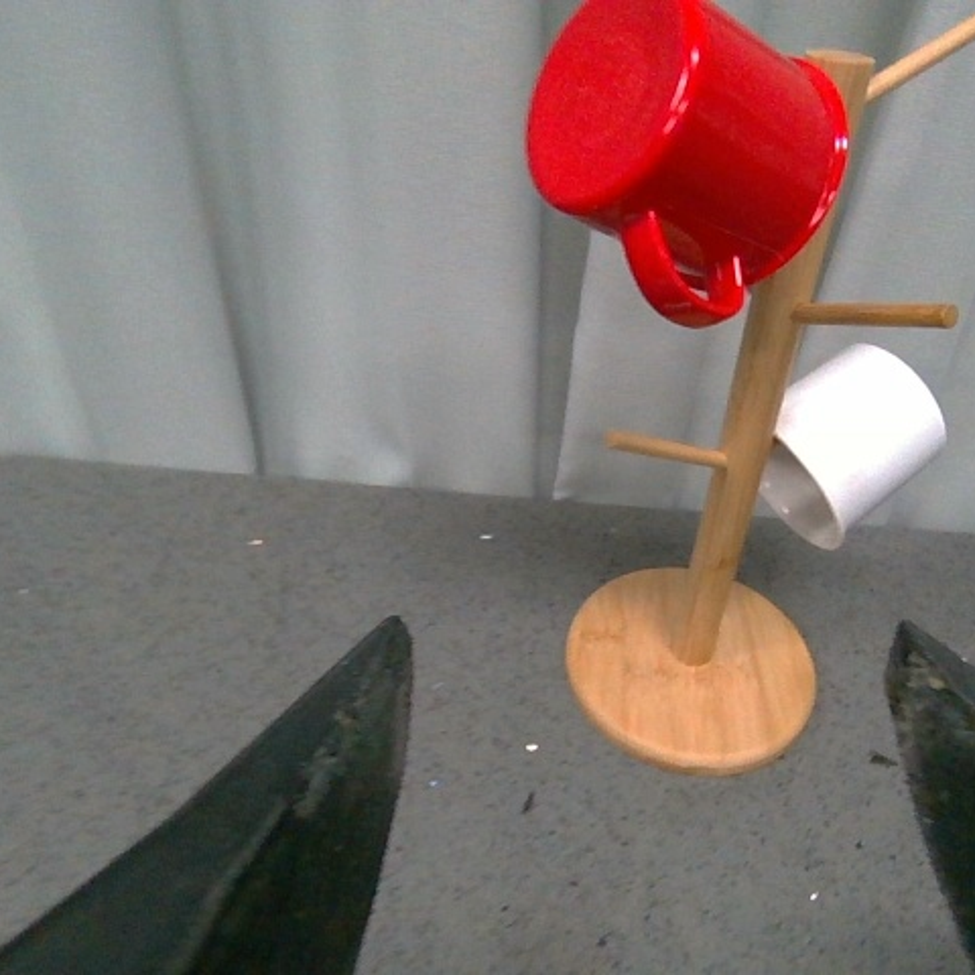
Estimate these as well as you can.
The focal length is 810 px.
> Does a band rising from the image's bottom edge touch the red mug before it touches the cup?
no
> Cutting the print down the middle and keeping only the left piece, would you still have most of the red mug?
no
> Answer true or false: in the wrist camera view, the gripper is to the left of the cup.
true
> Right or left: which direction should I push the cup to widen its gap from the photo's centre line?
right
> If a ripple spread out evenly in all directions from the camera, which object would it pass first, the red mug or the cup?
the red mug
> Advising a photographer using on-camera flash on two matching objects: which risks being underexposed, the cup or the red mug?
the cup
